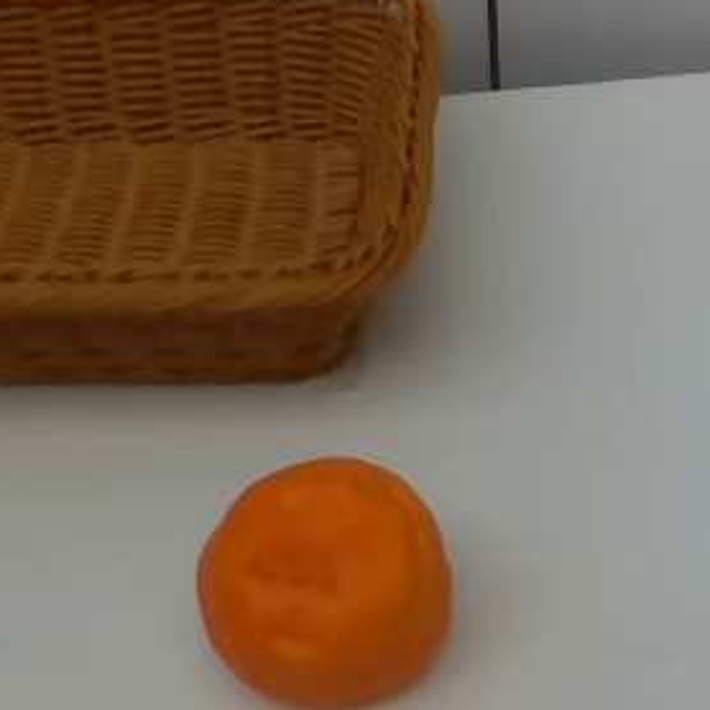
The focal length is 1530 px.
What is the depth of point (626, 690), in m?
0.447
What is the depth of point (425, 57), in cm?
57.5
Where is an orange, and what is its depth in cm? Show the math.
Pixel: (323, 586)
Edges: (205, 620), (446, 551)
Size in the image = sqrt((446 - 205)^2 + (620 - 551)^2) = 251 px
True size ≈ 7.1 cm
Distance from the camera = focal length * true size / size in the image = 1530 * 7.1 / 251 = 43.3 cm
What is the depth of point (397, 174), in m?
0.522
